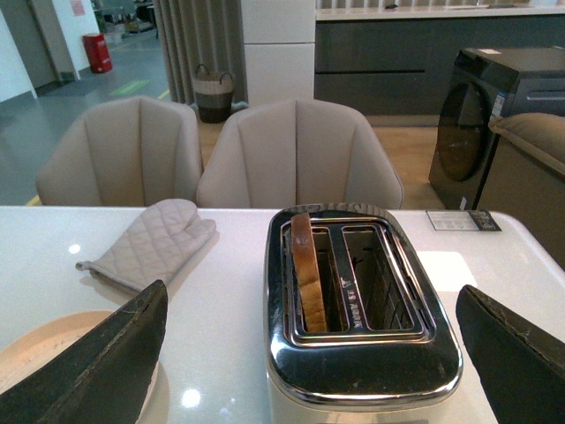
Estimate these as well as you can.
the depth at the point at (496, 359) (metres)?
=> 0.084 m
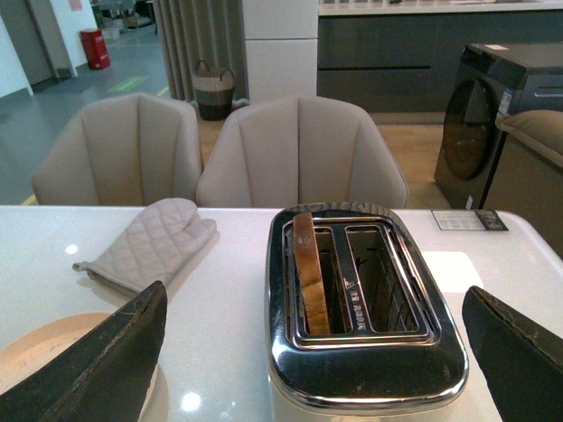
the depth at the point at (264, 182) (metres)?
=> 0.907 m
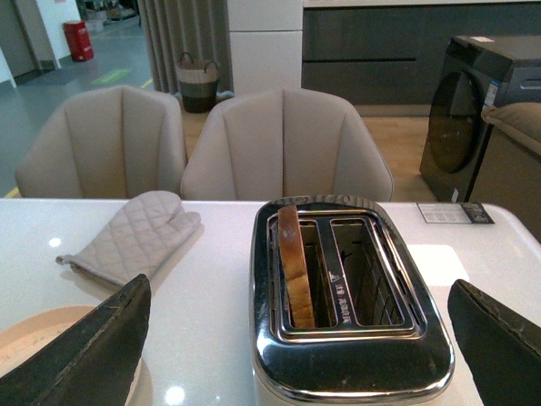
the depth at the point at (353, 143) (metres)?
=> 0.868 m
